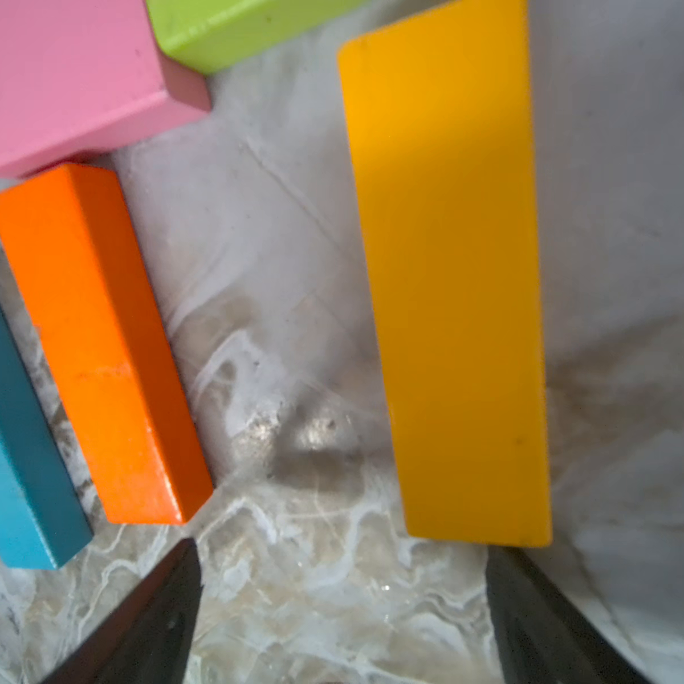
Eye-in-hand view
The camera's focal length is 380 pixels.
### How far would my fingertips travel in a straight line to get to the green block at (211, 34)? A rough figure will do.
110 mm.

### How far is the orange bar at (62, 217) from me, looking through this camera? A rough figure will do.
91 mm.

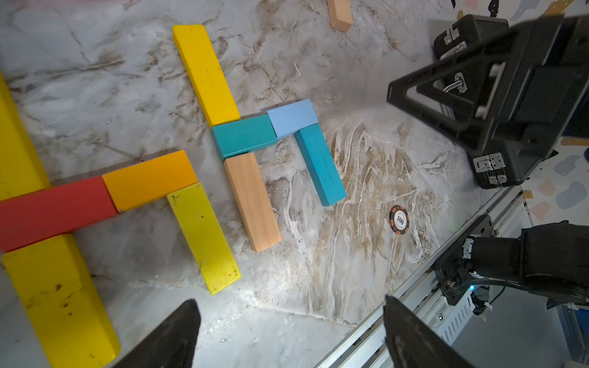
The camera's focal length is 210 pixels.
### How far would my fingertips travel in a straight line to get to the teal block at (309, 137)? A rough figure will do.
182 mm.

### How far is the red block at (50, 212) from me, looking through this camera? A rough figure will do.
139 mm.

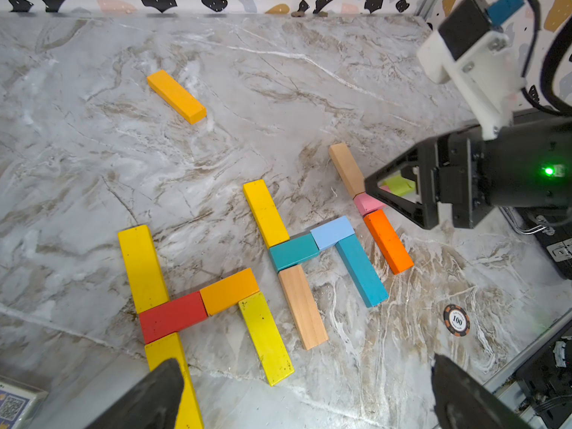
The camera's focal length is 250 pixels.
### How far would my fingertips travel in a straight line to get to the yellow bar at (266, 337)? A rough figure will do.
197 mm.

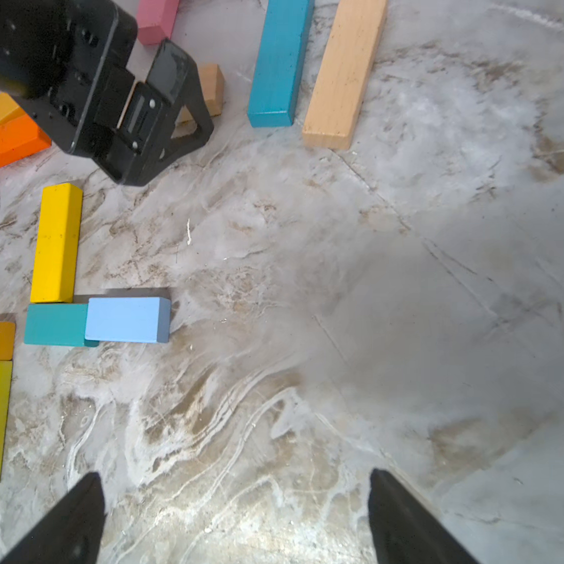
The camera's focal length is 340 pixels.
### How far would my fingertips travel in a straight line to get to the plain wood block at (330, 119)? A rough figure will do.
196 mm.

